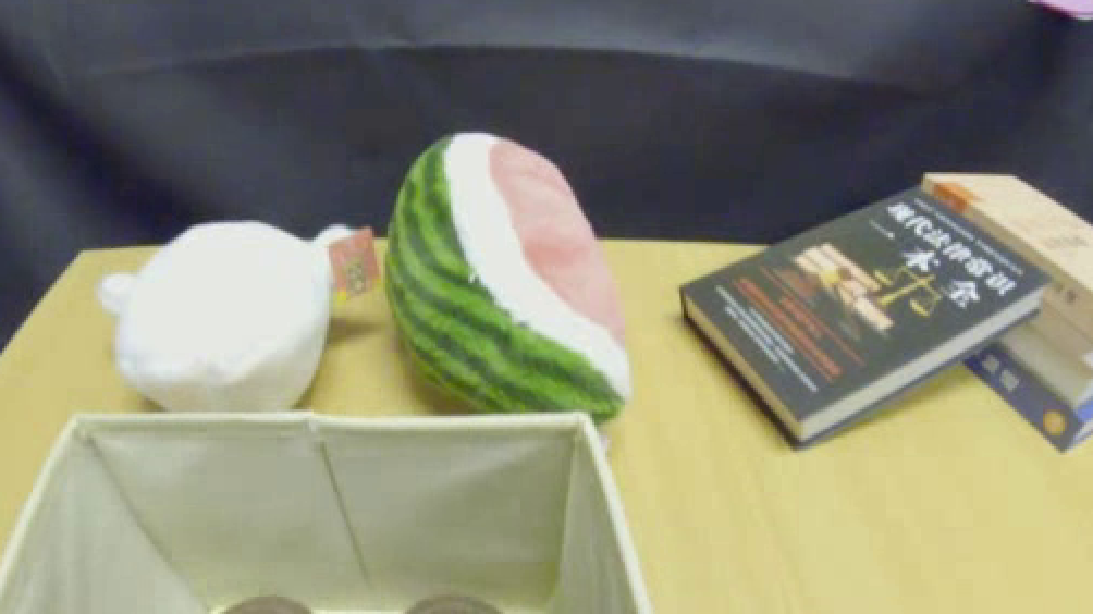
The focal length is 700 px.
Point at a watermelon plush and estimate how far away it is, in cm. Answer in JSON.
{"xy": [501, 279], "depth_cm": 38.8}
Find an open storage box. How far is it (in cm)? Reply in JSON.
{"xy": [75, 608], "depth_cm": 19.0}
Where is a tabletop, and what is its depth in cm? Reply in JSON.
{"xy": [967, 608], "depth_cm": 36.2}
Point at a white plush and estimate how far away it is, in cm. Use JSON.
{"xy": [223, 316], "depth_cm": 36.9}
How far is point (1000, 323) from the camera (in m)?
0.466
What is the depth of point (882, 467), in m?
0.463
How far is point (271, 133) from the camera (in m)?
0.624
